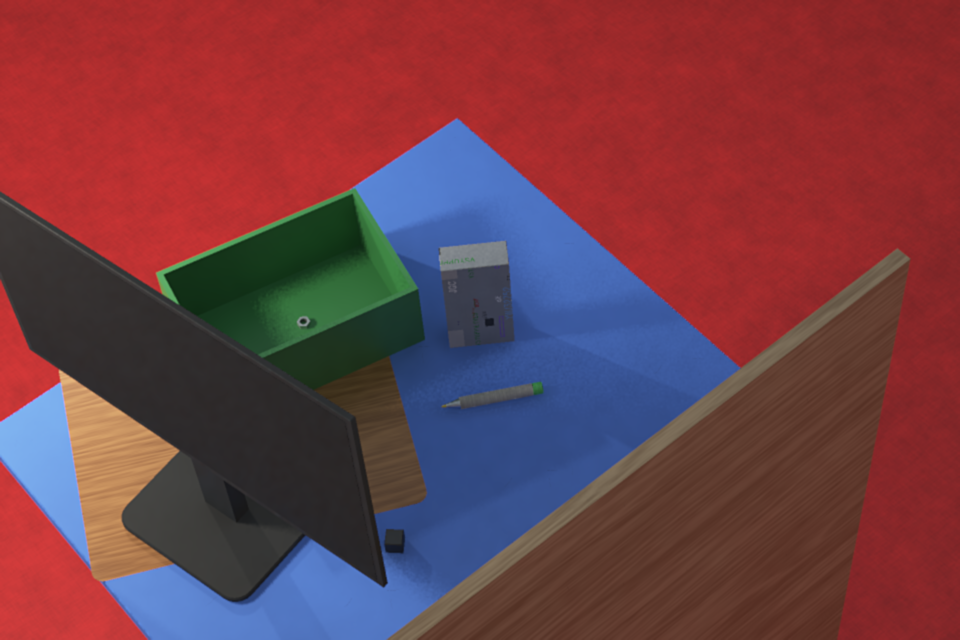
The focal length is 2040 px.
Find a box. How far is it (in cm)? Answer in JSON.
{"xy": [477, 293], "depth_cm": 272.5}
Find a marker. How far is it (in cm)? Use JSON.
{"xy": [496, 396], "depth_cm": 275.5}
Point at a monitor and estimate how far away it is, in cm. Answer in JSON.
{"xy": [197, 413], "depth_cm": 243.5}
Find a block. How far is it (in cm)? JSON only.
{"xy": [394, 541], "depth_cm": 262.5}
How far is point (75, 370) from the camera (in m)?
2.618
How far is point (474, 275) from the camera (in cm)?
269.2
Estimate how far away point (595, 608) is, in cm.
233.0
